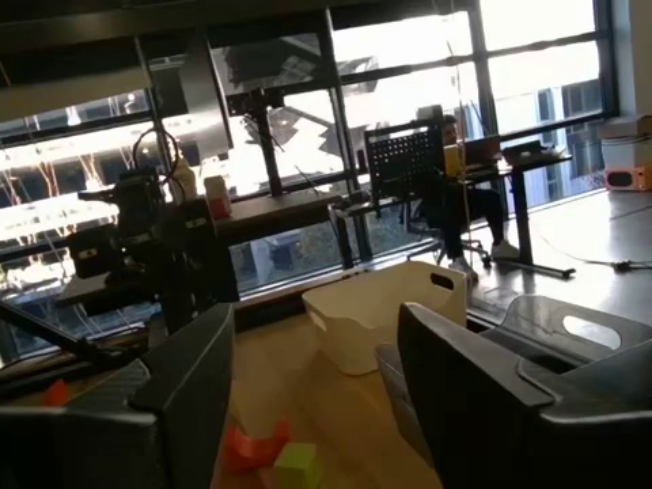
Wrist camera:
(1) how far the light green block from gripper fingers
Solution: 0.301 m
